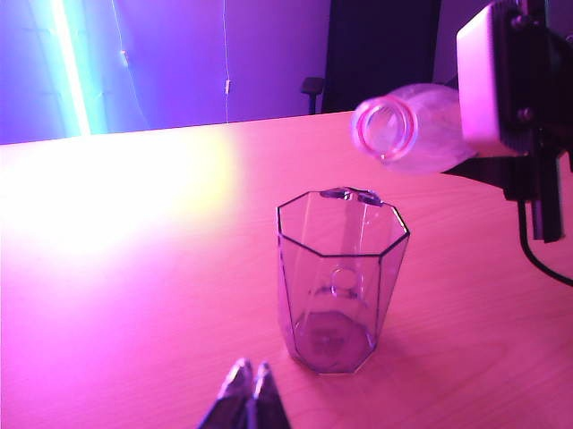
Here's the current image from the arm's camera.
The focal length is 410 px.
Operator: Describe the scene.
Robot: A clear, faceted container stands on a wood-grain table lit in pink and purple. On the right, a dark robotic gripper holds a clear bottle on its side with the mouth near the container, while the tips of another gripper show at the bottom edge. Behind the table are a purple wall, a bright strip of light and part of a dark chair.
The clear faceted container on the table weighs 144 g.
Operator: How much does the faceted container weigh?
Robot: The faceted container weighs 144 g.
Operator: What is the length of the thing at (341, 277) at its widest or tallest, whichever is longer?
Robot: About 126 mm
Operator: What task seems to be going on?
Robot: Pouring from a bottle into a container
Operator: Length of the straight line joining the thing at (341, 277) and the bottle at (414, 130)?
Robot: About 88 mm
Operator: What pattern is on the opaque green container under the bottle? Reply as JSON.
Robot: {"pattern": null, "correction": "The container under the bottle is transparent, not opaque green, and no pattern is visible on it."}
